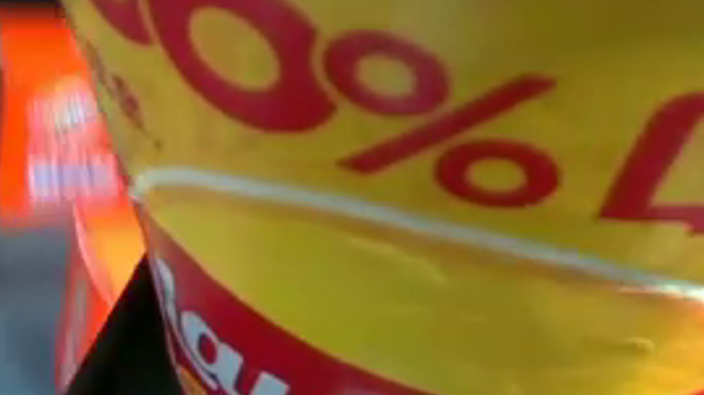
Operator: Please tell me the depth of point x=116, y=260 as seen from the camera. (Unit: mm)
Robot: about 328 mm
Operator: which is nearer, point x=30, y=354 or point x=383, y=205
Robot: point x=383, y=205
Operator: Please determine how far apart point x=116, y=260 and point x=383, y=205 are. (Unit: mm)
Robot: about 293 mm
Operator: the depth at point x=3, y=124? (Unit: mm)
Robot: about 409 mm
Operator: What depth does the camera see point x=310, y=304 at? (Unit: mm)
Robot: about 58 mm
